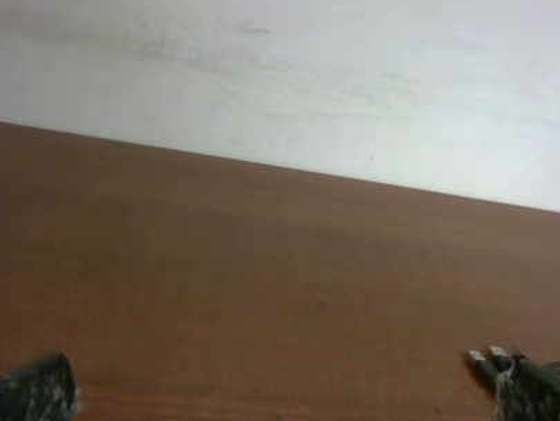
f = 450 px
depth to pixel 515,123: 0.593 metres
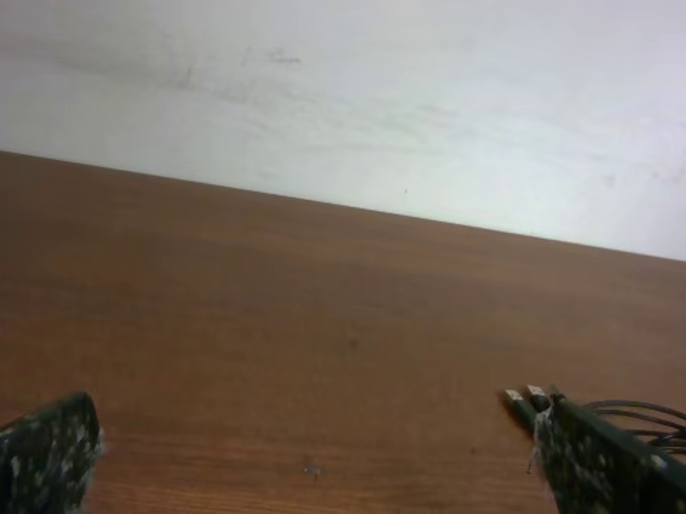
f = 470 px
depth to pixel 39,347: 0.316 metres
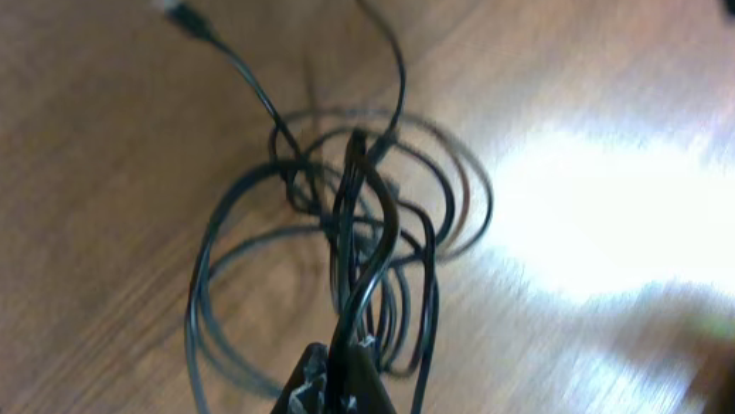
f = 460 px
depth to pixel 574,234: 0.318 metres
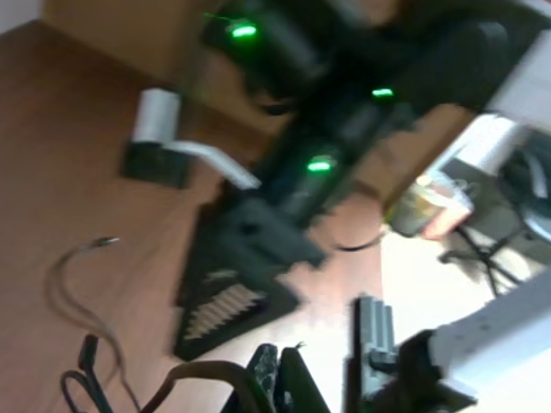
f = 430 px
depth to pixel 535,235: 2.077 metres
